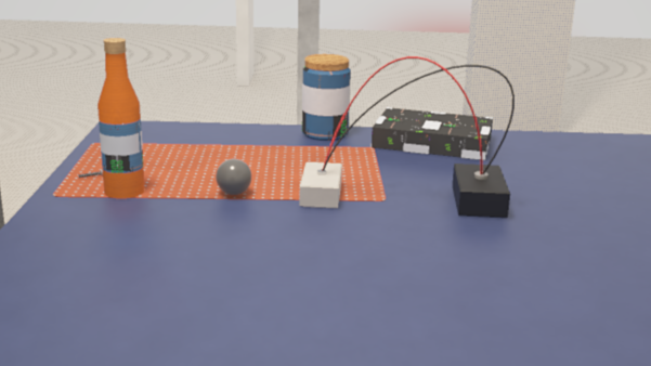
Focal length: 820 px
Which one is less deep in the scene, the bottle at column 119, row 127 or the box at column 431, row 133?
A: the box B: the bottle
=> B
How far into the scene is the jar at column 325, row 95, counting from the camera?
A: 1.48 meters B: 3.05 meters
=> A
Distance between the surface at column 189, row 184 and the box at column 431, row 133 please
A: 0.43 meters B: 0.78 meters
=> A
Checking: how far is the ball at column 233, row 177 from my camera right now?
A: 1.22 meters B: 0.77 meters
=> A
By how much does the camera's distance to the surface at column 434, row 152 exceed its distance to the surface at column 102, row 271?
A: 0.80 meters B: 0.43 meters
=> B
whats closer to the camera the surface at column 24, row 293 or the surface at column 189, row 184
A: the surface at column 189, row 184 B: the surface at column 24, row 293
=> B
